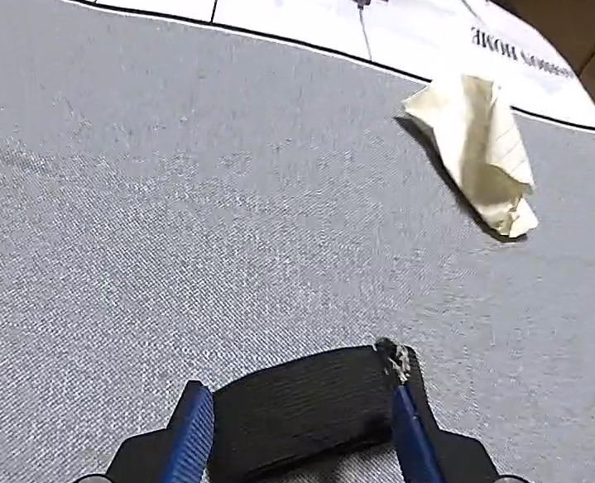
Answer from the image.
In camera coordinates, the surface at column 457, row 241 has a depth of 8.9 in.
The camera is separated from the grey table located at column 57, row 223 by 6.5 in.
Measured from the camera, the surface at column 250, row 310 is 6.8 in away.
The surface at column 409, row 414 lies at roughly 4.0 in from the camera.
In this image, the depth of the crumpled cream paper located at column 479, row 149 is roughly 9.2 in.
